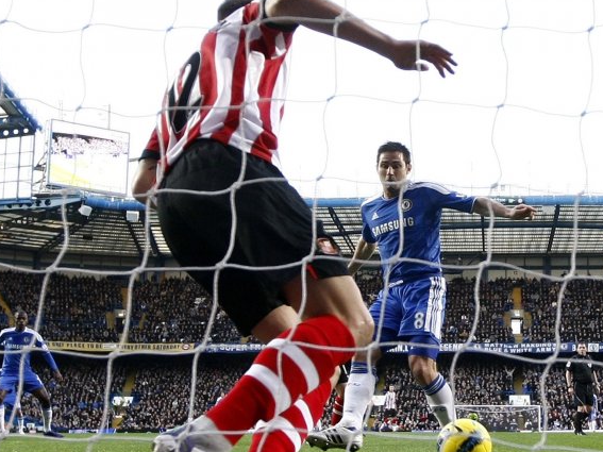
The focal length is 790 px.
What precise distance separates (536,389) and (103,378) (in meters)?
15.4

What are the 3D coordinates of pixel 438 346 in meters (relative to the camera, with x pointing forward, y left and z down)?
(5.30, -0.94, 0.82)

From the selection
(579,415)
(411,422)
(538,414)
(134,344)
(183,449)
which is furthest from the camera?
(134,344)

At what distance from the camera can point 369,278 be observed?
92.9 feet

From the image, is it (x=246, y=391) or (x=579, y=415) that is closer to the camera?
(x=246, y=391)

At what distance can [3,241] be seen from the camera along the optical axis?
1258 inches

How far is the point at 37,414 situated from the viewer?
85.4 ft

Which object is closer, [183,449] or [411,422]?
[183,449]

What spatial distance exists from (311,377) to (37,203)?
25.4m

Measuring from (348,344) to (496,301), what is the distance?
28.0 metres

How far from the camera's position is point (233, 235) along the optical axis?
2.50 m

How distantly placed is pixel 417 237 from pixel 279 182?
308 centimetres

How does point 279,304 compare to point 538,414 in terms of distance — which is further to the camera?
point 538,414

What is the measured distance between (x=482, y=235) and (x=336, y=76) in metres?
19.7

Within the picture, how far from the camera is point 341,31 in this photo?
2.52 m

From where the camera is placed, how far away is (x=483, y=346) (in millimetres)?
23095

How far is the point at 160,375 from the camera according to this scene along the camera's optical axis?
29230 millimetres

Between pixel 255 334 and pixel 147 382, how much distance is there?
2707 centimetres

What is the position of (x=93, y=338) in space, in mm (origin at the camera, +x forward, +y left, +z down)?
(29306, 7534, 4115)

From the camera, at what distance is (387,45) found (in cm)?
251

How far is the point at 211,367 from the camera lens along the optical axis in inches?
1184

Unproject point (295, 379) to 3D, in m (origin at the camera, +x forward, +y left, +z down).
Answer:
(2.49, 0.02, 0.49)

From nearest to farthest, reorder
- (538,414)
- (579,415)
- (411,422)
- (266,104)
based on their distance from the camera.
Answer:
(266,104), (579,415), (538,414), (411,422)
